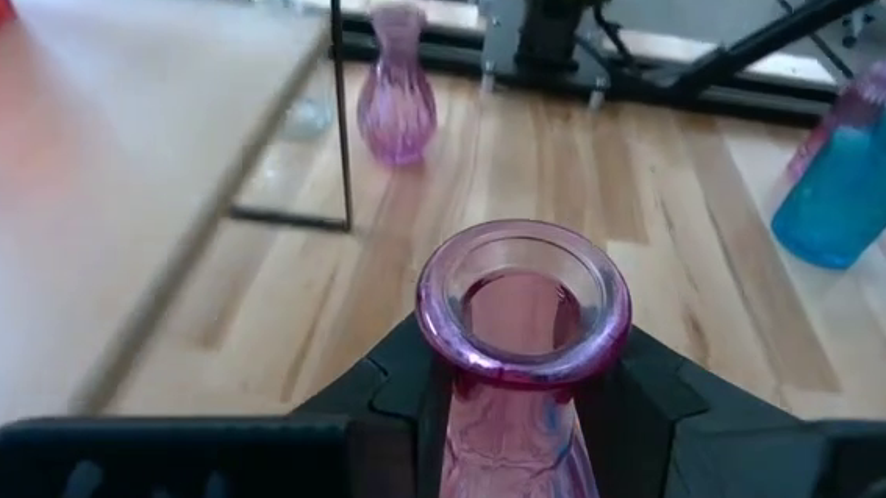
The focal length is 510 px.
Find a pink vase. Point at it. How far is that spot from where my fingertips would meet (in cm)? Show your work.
Where the fingertips would meet: at (517, 319), depth ≈ 11.0 cm
Pink vase: at (396, 108), depth ≈ 36.9 cm
Forward = object depth - fingertip depth = 36.9 - 11.0 = 25.9 cm
Right of the fingertips ≈ -6.4 cm
Down from the fingertips ≈ -10.8 cm
Distance = √(forward² + right² + down²) = √(25.9² + (-6.4)² + (-10.8)²) = 28.8 cm
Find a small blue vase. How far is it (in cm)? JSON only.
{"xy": [871, 170], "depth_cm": 33.2}
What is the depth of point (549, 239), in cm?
9.3
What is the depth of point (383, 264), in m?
0.325
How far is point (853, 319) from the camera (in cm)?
33.6
